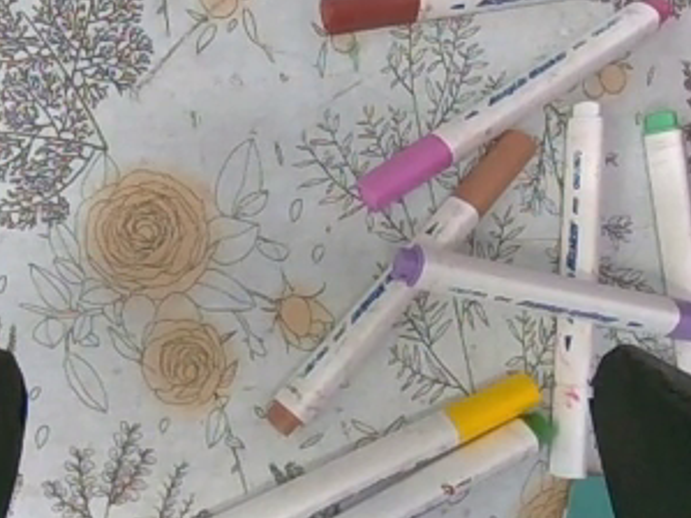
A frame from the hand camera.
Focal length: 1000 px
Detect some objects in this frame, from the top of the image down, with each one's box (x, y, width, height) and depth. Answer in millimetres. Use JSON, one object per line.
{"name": "marker", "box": [548, 102, 55, 377], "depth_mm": 326}
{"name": "marker", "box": [266, 132, 270, 303], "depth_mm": 310}

